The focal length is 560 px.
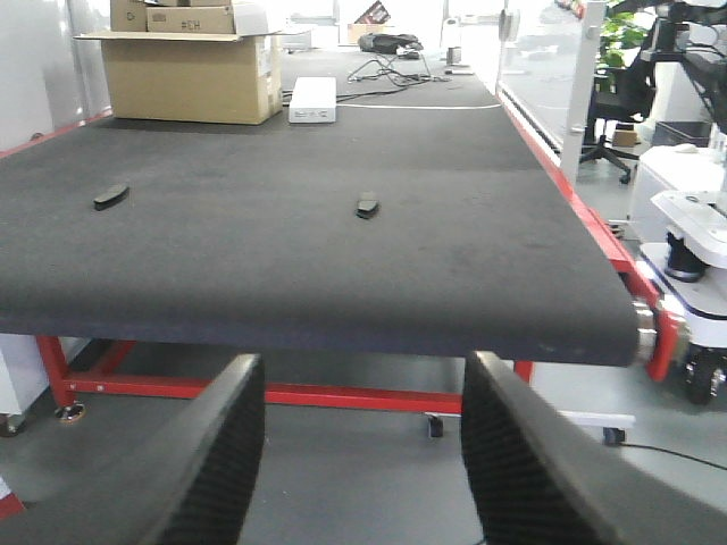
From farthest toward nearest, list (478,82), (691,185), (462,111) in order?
(478,82)
(691,185)
(462,111)

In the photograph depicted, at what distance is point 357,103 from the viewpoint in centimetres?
195.5

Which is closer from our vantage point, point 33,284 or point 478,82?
point 33,284

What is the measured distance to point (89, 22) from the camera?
5.662 feet

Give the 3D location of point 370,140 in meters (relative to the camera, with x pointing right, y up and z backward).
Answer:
(0.022, 0.306, -1.491)

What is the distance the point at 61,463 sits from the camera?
1489mm

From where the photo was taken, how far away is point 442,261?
82.7 centimetres

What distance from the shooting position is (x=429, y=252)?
0.854 metres

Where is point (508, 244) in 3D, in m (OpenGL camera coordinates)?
(0.228, 0.016, -0.880)

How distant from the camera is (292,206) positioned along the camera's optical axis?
3.404 ft

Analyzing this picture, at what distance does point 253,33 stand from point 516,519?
1567 mm

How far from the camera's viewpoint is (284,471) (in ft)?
4.795

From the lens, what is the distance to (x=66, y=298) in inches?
30.33

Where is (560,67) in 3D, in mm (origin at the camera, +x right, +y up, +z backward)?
(474, 450, -1353)

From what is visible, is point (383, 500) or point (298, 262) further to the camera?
point (383, 500)

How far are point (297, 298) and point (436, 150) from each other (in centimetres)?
76.6

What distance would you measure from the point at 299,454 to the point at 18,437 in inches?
31.29

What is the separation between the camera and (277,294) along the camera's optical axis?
75.9 centimetres

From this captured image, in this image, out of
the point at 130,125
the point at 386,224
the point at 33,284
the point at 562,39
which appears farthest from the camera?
the point at 130,125

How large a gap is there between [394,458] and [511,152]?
33.34 inches

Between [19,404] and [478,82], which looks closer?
[19,404]

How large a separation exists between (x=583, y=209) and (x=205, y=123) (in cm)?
112.2

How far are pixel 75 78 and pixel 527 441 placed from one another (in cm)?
191.2
